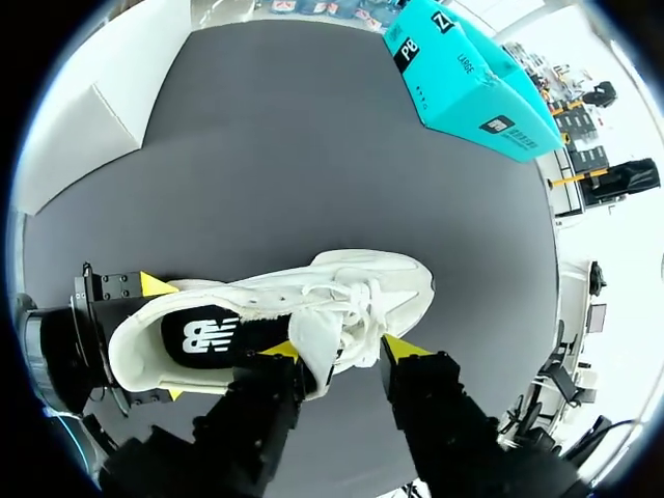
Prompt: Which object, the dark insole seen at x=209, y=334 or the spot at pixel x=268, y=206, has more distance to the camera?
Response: the spot at pixel x=268, y=206

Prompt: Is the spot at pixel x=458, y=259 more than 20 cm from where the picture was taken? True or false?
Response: true

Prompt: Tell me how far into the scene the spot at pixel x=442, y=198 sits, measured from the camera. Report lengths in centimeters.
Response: 29 cm

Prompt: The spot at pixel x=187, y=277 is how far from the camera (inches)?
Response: 7 in

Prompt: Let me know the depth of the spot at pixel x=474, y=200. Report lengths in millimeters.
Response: 319 mm

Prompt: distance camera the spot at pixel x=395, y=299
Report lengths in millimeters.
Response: 173 mm

